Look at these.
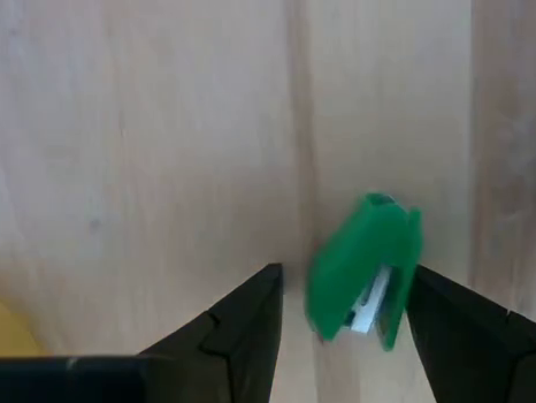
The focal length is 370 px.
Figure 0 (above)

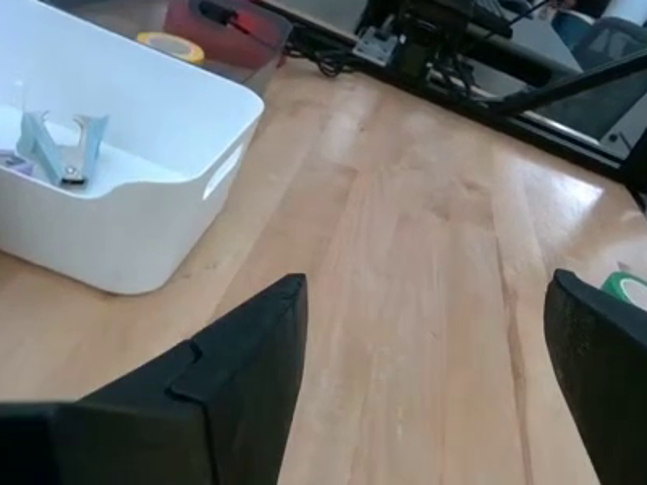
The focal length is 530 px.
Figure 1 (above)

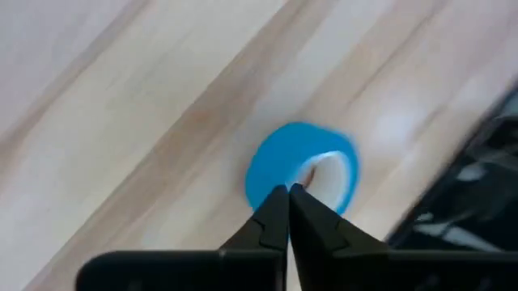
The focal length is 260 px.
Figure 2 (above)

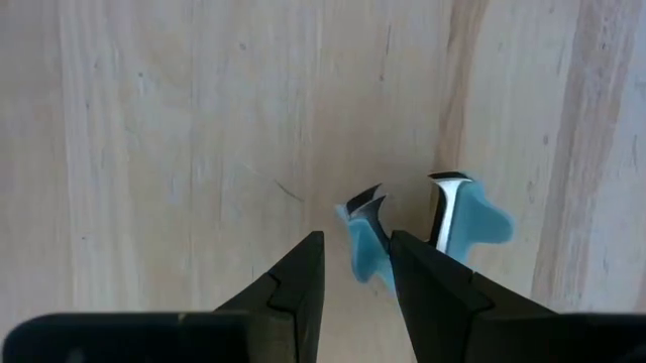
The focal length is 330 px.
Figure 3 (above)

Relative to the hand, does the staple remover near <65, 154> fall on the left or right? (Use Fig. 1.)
left

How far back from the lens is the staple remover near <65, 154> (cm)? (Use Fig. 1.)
I'd estimate 32.7 centimetres.

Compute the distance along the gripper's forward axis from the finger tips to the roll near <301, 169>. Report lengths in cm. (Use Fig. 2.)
About 2.0 centimetres along the axis.

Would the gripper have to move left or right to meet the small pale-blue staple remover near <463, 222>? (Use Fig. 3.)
My answer: right.

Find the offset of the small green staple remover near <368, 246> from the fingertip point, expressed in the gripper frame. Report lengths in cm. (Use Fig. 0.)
I'd say 0.5 centimetres right, 1.4 centimetres up and 1.1 centimetres back.

